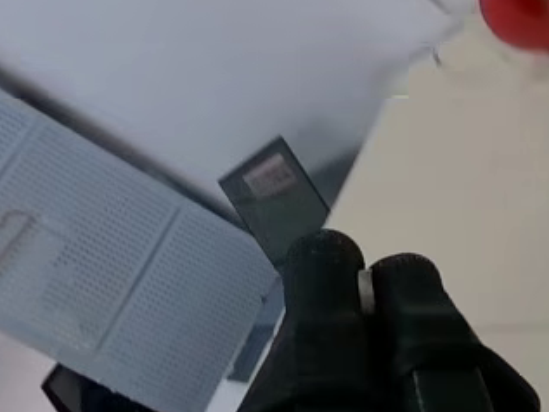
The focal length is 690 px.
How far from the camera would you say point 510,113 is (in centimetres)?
54.7

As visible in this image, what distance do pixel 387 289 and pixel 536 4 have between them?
482mm

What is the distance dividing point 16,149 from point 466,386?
1.54 metres

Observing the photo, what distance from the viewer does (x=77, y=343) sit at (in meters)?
1.46

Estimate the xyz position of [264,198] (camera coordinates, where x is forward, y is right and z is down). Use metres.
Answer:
(1.202, -0.016, -0.012)

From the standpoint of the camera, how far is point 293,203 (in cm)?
113.1

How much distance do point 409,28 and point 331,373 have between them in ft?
2.58

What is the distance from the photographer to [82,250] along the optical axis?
1498 mm

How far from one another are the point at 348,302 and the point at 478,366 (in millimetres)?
18

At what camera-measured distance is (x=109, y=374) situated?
4.825 feet

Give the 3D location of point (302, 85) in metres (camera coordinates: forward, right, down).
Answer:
(1.014, 0.042, -0.175)

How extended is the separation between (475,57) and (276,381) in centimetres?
66.0

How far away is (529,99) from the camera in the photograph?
1.752 feet

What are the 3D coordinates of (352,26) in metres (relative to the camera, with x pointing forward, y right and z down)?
(0.851, 0.097, -0.220)

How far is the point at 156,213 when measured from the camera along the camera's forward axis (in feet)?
5.17

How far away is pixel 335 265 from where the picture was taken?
0.09 m

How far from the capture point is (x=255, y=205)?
49.26 inches

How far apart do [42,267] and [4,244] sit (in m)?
0.09
